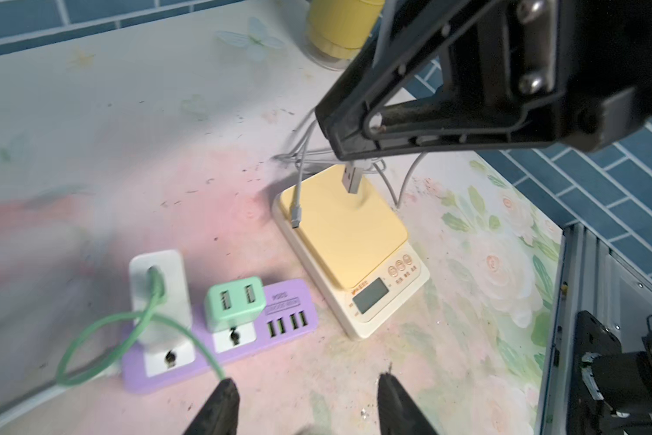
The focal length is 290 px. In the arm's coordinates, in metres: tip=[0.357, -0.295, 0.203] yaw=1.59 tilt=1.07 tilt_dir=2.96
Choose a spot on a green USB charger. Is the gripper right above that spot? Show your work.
Green USB charger: pixel (234, 305)
Going straight down, the gripper lands at: (229, 400)
Gap right in the picture ≈ -0.014 m
Gap up in the picture ≈ 0.052 m
Picture right, in the arm's axes = (cos(yaw), sin(yaw)) = (cos(1.59), sin(1.59)) = (-0.019, 1.000)
Picture up, in the arm's axes = (-sin(yaw), cos(yaw)) = (-1.000, -0.019)
Move = gap right × picture right + gap up × picture up = -0.014 × (-0.019, 1.000) + 0.052 × (-1.000, -0.019) = (-0.052, -0.015) m
Target = tip + move = (0.357, -0.295) + (-0.052, -0.015) = (0.305, -0.310) m
Distance to move = √((-0.052)² + (-0.015)²) = 0.054 m
Lined up (within 0.02 m)? 0.054 ≥ 0.02, so no
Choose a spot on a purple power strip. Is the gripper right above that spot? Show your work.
Purple power strip: pixel (289, 297)
Going straight down, the gripper lands at: (229, 400)
Gap right in the picture ≈ 0.038 m
Gap up in the picture ≈ 0.075 m
Picture right, in the arm's axes = (cos(yaw), sin(yaw)) = (cos(1.59), sin(1.59)) = (-0.019, 1.000)
Picture up, in the arm's axes = (-sin(yaw), cos(yaw)) = (-1.000, -0.019)
Move = gap right × picture right + gap up × picture up = 0.038 × (-0.019, 1.000) + 0.075 × (-1.000, -0.019) = (-0.076, 0.037) m
Target = tip + move = (0.357, -0.295) + (-0.076, 0.037) = (0.281, -0.258) m
Distance to move = √((-0.076)² + 0.037²) = 0.085 m
Lined up (within 0.02 m)? 0.085 ≥ 0.02, so no
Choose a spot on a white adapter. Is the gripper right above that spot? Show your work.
White adapter: pixel (158, 339)
Going straight down, the gripper lands at: (229, 400)
Gap right in the picture ≈ -0.057 m
Gap up in the picture ≈ 0.029 m
Picture right, in the arm's axes = (cos(yaw), sin(yaw)) = (cos(1.59), sin(1.59)) = (-0.019, 1.000)
Picture up, in the arm's axes = (-sin(yaw), cos(yaw)) = (-1.000, -0.019)
Move = gap right × picture right + gap up × picture up = -0.057 × (-0.019, 1.000) + 0.029 × (-1.000, -0.019) = (-0.028, -0.058) m
Target = tip + move = (0.357, -0.295) + (-0.028, -0.058) = (0.329, -0.353) m
Distance to move = √((-0.028)² + (-0.058)²) = 0.064 m
Lined up (within 0.02 m)? 0.064 ≥ 0.02, so no
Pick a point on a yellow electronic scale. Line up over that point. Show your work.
Yellow electronic scale: pixel (349, 241)
Going straight down, the gripper lands at: (229, 400)
Gap right in the picture ≈ 0.105 m
Gap up in the picture ≈ 0.139 m
Picture right, in the arm's axes = (cos(yaw), sin(yaw)) = (cos(1.59), sin(1.59)) = (-0.019, 1.000)
Picture up, in the arm's axes = (-sin(yaw), cos(yaw)) = (-1.000, -0.019)
Move = gap right × picture right + gap up × picture up = 0.105 × (-0.019, 1.000) + 0.139 × (-1.000, -0.019) = (-0.141, 0.102) m
Target = tip + move = (0.357, -0.295) + (-0.141, 0.102) = (0.216, -0.193) m
Distance to move = √((-0.141)² + 0.102²) = 0.174 m
Lined up already (within 0.02 m)? 0.174 ≥ 0.02, so no
